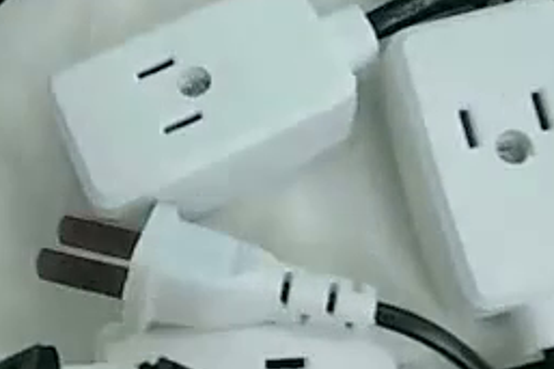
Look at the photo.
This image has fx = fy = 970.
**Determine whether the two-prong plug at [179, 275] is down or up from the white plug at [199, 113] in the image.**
Down

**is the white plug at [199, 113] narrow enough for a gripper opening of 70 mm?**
Yes

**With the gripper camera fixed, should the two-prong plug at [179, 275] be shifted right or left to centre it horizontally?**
Right

